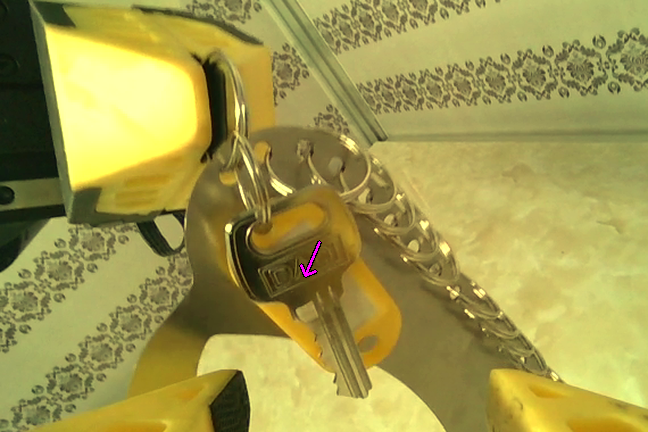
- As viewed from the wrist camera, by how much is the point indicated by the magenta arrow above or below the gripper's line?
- Up: 1.8cm.
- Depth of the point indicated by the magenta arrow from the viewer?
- About 10.1cm.
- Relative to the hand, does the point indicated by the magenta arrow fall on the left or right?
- Left.
